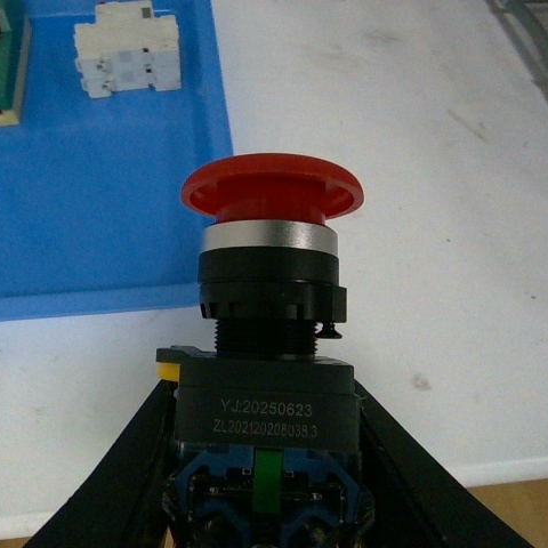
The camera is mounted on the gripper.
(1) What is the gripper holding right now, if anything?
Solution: A red-topped push button
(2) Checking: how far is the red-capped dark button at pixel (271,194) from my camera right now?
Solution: 83 mm
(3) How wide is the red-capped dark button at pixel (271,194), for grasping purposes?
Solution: 12 mm
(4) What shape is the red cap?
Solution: Round, like a mushroom head
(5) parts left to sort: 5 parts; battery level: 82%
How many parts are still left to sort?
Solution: There are 5 parts left to sort.
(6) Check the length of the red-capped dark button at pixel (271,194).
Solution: 34 mm
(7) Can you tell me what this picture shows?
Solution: A gripper holds a red-topped push button with a black body above a white work surface, beside a blue tray with a pale electrical-looking part in it.
